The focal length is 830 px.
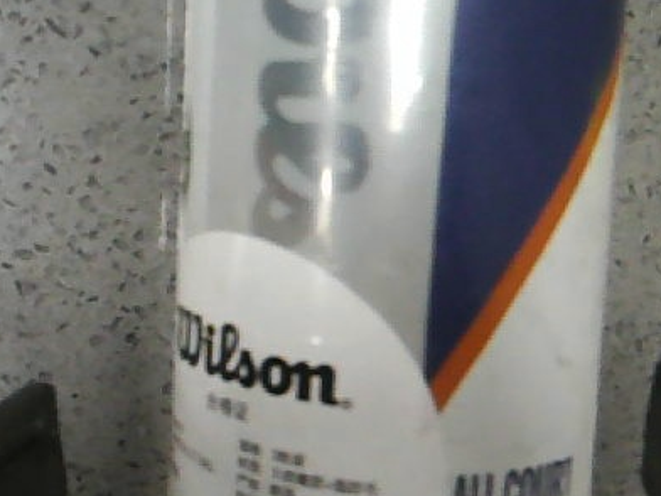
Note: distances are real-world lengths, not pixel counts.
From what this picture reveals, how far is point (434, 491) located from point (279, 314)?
0.024 metres

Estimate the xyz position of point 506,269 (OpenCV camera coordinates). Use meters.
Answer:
(0.018, 0.002, 0.085)

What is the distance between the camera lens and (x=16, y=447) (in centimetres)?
9.6

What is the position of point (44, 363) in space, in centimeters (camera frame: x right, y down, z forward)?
(-5.7, 2.3, 17.0)

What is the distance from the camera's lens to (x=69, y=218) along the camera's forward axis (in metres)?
0.167

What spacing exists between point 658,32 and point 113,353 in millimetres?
145

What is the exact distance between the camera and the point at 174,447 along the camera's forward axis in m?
0.100

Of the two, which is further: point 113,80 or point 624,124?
point 624,124

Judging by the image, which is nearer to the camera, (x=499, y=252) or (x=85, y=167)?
(x=499, y=252)

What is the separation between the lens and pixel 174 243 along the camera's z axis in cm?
17.3

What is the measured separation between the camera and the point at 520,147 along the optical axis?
8.3cm

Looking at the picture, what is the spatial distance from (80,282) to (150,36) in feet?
0.169

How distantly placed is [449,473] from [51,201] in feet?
0.358

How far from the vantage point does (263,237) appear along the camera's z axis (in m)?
0.086

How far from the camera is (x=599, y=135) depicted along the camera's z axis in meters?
0.088

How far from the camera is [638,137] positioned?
0.652 feet

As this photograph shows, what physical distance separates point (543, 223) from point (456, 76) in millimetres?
18

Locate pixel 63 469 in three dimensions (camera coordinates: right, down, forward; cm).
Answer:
(-3.3, 2.7, 10.5)

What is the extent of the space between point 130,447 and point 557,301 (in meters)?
0.116

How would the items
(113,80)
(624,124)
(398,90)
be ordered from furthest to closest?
(624,124)
(113,80)
(398,90)

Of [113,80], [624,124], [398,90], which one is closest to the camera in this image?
[398,90]

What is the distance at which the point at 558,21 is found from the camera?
8.3 cm

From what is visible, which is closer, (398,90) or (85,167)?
(398,90)
